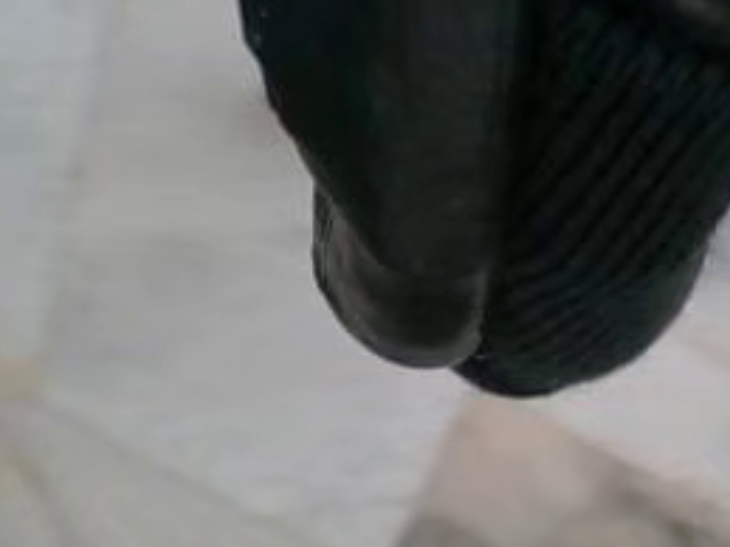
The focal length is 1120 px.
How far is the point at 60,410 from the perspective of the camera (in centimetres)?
89.2

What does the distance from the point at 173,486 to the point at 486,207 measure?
34.69 inches

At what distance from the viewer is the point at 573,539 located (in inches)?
35.96

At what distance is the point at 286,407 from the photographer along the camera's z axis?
2.855 ft

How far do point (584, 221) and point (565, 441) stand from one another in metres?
0.819

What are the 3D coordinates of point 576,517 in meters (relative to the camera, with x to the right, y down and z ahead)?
(0.173, 0.199, 0.901)

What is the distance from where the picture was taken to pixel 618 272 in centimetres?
7.2

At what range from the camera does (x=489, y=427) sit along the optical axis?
86.4 centimetres

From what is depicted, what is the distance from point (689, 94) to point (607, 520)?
884mm

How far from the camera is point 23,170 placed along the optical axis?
81.6 centimetres

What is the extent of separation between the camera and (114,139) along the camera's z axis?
2.603 ft

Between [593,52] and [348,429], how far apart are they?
82.6 centimetres

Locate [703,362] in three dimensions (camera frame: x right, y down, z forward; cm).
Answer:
(25.1, 6.5, 82.1)

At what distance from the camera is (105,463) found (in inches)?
35.89

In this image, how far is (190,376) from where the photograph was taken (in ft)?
2.837

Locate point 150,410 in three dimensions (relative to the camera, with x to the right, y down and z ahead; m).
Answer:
(-0.164, 0.107, 0.884)

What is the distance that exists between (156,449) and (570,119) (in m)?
0.869
